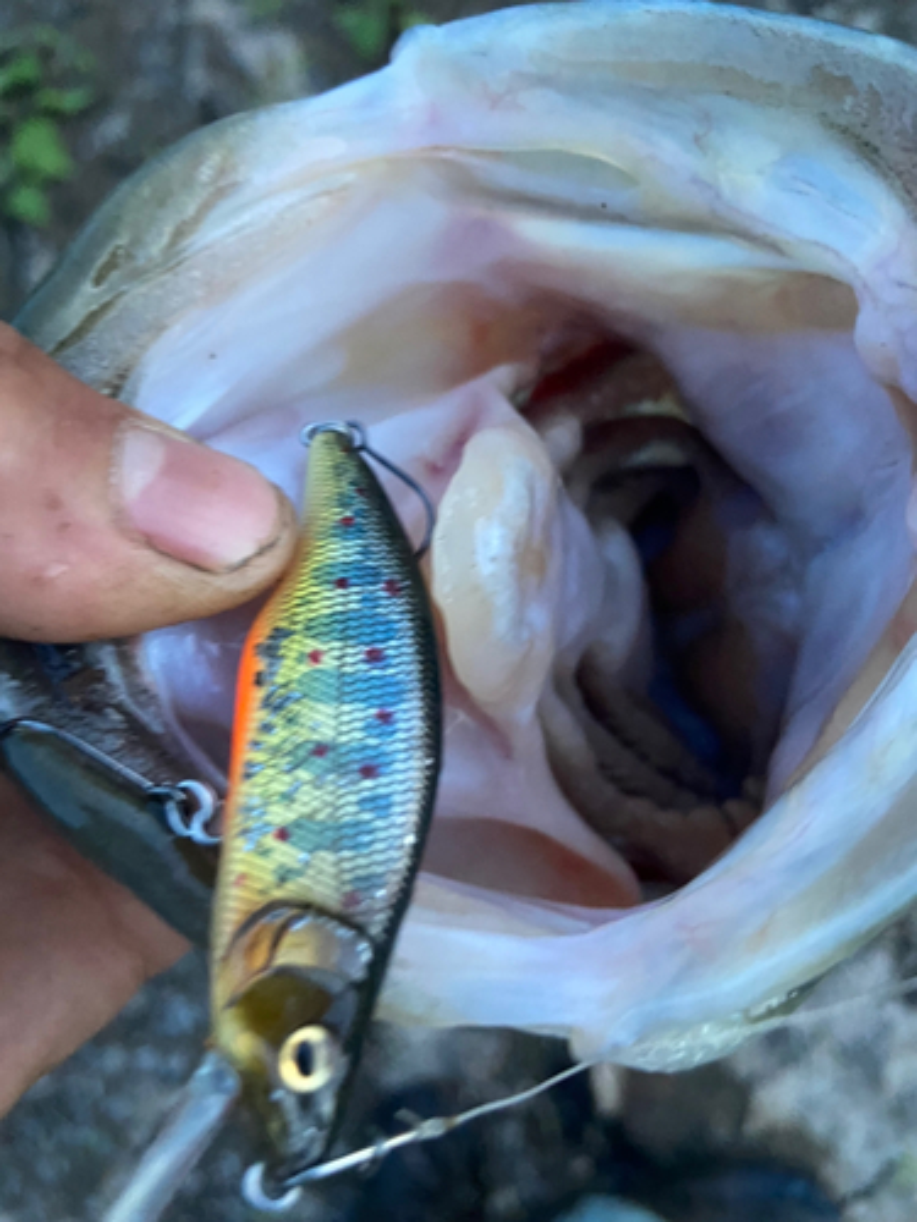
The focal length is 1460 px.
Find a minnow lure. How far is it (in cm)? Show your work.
Pixel: (314, 819)
Endpoints: (255, 1193), (358, 431)
Apparent span = √((358 − 255)² + (1193 − 431)²) = 769 px
Real span ≈ 5.5 cm
Distance from the camera = focal length × real span ÷ apparent span = 1460 × 5.5 ÷ 769 = 10.4 cm
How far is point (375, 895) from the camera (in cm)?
10.1
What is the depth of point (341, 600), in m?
0.112
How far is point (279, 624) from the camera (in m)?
0.113
